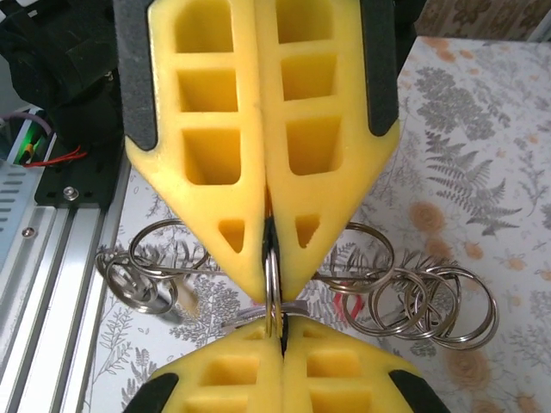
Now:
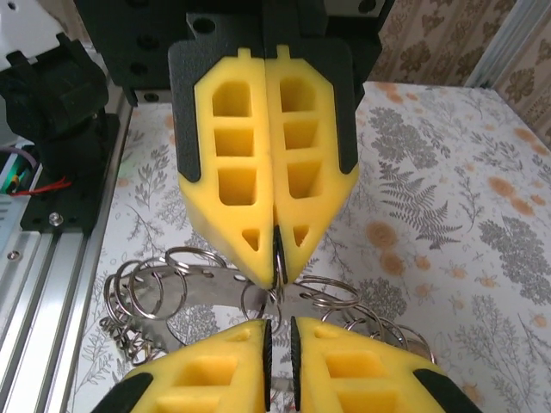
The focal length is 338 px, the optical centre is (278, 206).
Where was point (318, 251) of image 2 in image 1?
[354, 235]
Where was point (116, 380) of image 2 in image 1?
[136, 372]
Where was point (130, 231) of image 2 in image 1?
[149, 208]
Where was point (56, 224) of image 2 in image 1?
[71, 198]
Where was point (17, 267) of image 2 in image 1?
[32, 245]
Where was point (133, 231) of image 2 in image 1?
[153, 207]
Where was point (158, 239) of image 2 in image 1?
hidden
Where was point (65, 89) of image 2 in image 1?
[70, 46]
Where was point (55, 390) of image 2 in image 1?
[73, 378]
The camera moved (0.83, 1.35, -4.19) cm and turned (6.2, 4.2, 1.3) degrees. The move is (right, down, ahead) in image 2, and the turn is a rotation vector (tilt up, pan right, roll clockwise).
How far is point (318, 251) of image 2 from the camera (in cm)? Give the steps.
Same point in image 1: (354, 235)
Lens distortion: small
Without the rotation = (354, 235) rotated by (-6.2, -4.2, -1.3) degrees = (330, 270)
Parallax in y = 270 - 251 = 19 px
Pixels from centre = 270 - 206 = 64 px
Depth = (focal length · move down - pixels from centre · move ahead) / parallax = (338 · 1.35 - 64 · (-4.19)) / 19 = (456.3 - (-268.16)) / 19 = 724.46 / 19 = 38.1 cm
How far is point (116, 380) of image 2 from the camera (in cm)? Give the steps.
Same point in image 1: (136, 372)
Lens distortion: small
Without the rotation = (136, 372) rotated by (-6.2, -4.2, -1.3) degrees = (100, 431)
Parallax in y = 431 - 380 = 51 px
Pixels from centre = 431 - 206 = 225 px
Depth = (focal length · move down - pixels from centre · move ahead) / parallax = (338 · 1.35 - 225 · (-4.19)) / 51 = (456.3 - (-942.75)) / 51 = 1399.05 / 51 = 27.4 cm
